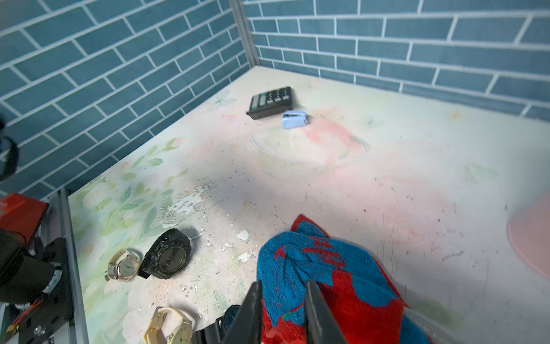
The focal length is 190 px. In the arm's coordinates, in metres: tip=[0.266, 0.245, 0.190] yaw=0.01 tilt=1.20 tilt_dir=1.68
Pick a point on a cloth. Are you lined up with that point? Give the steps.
Cloth: pixel (300, 256)
Where the gripper would land if lowered straight down: (314, 331)
Gap right in the picture ≈ -0.005 m
Gap up in the picture ≈ 0.068 m
Picture right, in the arm's axes = (cos(yaw), sin(yaw)) = (cos(0.01), sin(0.01)) = (1.000, 0.010)
Picture up, in the arm's axes = (-sin(yaw), cos(yaw)) = (-0.010, 1.000)
Move = gap right * picture right + gap up * picture up = -0.005 * (1.000, 0.010) + 0.068 * (-0.010, 1.000) = (-0.006, 0.068) m
Target = tip + move = (0.266, 0.245) + (-0.006, 0.068) = (0.260, 0.313) m
Length of the move = sqrt((-0.006)^2 + 0.068^2) = 0.068 m
Lined up (within 0.02 m)? 0.068 >= 0.02, so no
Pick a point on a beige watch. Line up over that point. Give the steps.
Beige watch: pixel (123, 267)
Where the gripper would land if lowered straight down: (314, 331)
Gap right in the picture ≈ -0.301 m
Gap up in the picture ≈ 0.080 m
Picture right, in the arm's axes = (cos(yaw), sin(yaw)) = (cos(0.01), sin(0.01)) = (1.000, 0.010)
Picture up, in the arm's axes = (-sin(yaw), cos(yaw)) = (-0.010, 1.000)
Move = gap right * picture right + gap up * picture up = -0.301 * (1.000, 0.010) + 0.080 * (-0.010, 1.000) = (-0.302, 0.077) m
Target = tip + move = (0.266, 0.245) + (-0.302, 0.077) = (-0.036, 0.322) m
Length of the move = sqrt((-0.302)^2 + 0.077^2) = 0.312 m
Already lined up (within 0.02 m)? 0.312 >= 0.02, so no
